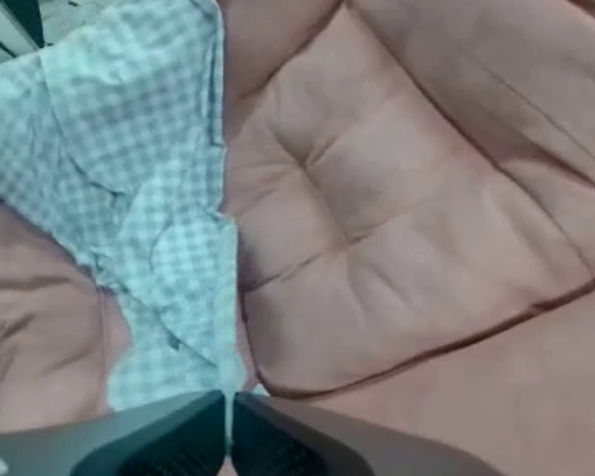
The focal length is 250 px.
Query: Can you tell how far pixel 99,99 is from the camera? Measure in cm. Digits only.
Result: 20.8
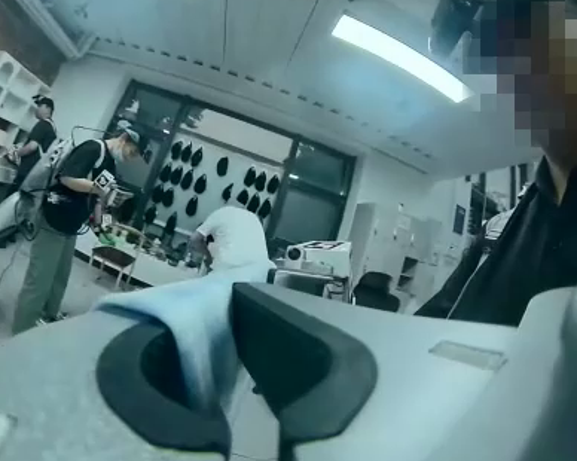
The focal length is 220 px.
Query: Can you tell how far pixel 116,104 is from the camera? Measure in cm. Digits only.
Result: 217.8
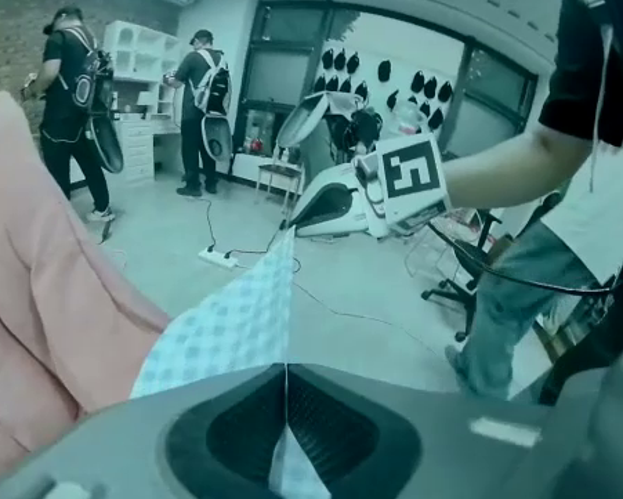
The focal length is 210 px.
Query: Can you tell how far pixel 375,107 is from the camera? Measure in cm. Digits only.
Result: 223.5
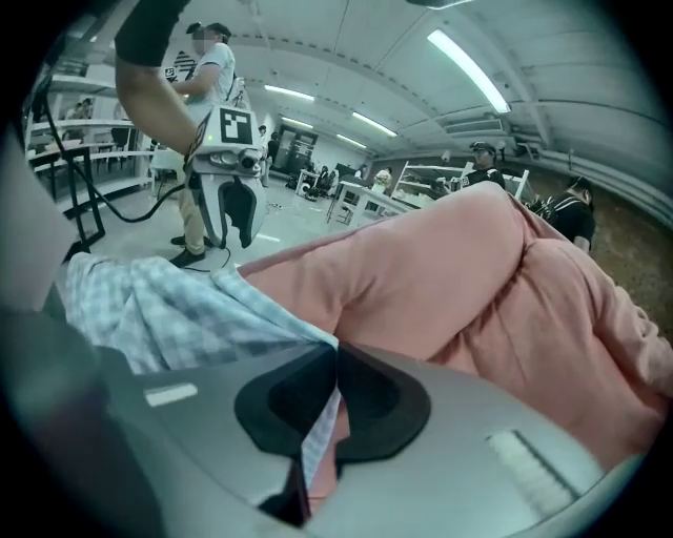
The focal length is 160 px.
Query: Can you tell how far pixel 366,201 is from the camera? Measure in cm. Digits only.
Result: 104.3
